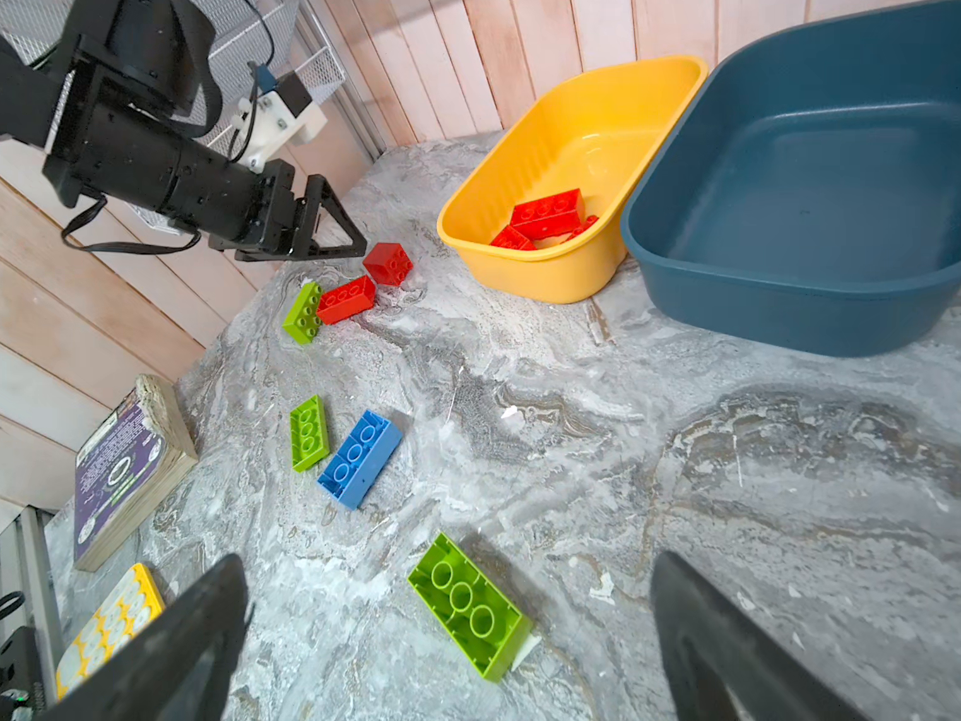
Question: If the image were flipped left-to-right, on which side of the lime green brick at [301, 324] would the lime green lego at [474, 612] be, right or left?
[A] right
[B] left
Answer: B

Question: In a mirrored, selfie-style preview of this shot, which way from the lime green brick at [301, 324] is the lime green lego at [474, 612]: right or left?
[A] left
[B] right
Answer: A

Question: Suppose a laser rangefinder on the camera measures both. Which reflection returns later, the lime green lego at [474, 612] or the lime green brick at [301, 324]?
[A] the lime green brick
[B] the lime green lego
Answer: A

Question: Does the lime green brick at [301, 324] fall short of being as far from the camera as the lime green lego at [474, 612]?
[A] yes
[B] no
Answer: B

Question: If the blue lego at [360, 459] were slid left in the camera's view with the gripper held still, would the two get closer?
[A] no
[B] yes
Answer: A

